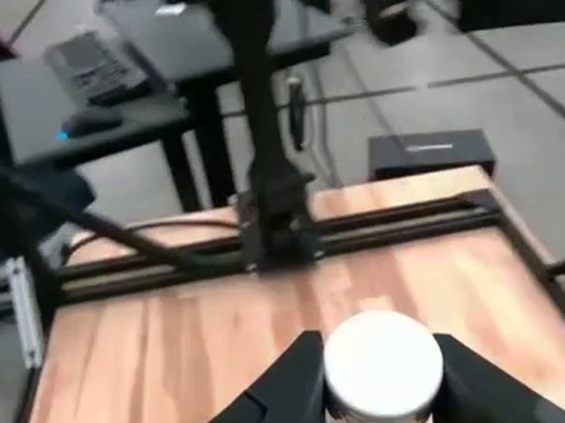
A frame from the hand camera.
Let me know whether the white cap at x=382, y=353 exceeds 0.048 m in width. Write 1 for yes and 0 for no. 0
